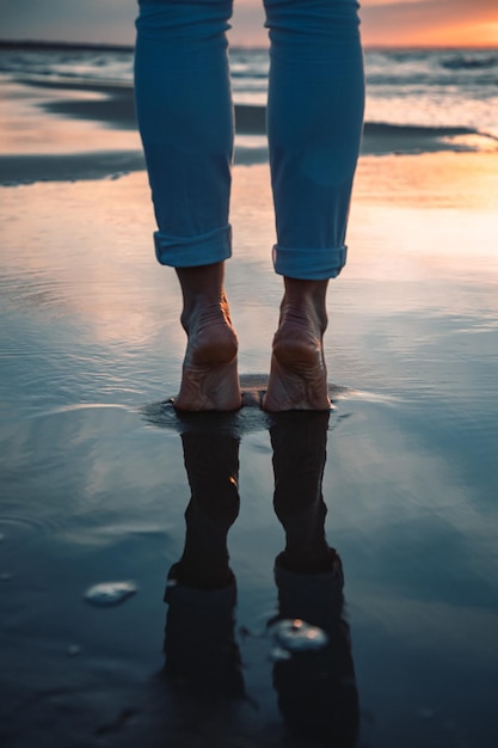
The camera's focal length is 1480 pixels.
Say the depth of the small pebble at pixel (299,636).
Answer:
It's about 5.8 feet away.
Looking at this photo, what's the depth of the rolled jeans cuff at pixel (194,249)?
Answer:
Approximately 8.0 feet.
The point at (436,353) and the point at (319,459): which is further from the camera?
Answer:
The point at (436,353) is farther.
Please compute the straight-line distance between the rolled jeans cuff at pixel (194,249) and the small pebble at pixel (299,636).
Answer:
Best guess: 2.8 feet.
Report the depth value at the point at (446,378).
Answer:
About 8.4 feet.
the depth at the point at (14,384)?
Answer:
Estimated at 8.3 feet.
